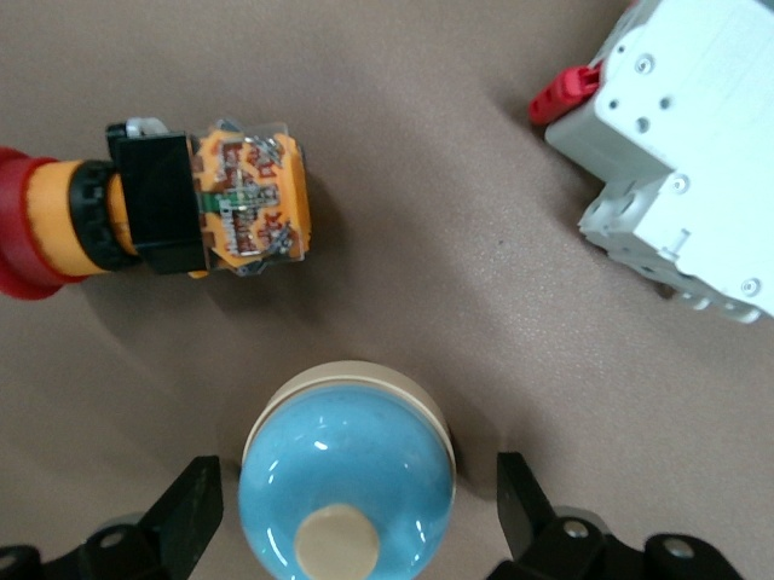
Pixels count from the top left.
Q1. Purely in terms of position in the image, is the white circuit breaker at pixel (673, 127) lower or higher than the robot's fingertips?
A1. higher

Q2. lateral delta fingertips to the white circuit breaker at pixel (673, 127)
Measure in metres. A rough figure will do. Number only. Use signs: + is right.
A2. 0.07

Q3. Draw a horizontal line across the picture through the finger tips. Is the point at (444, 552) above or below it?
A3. below

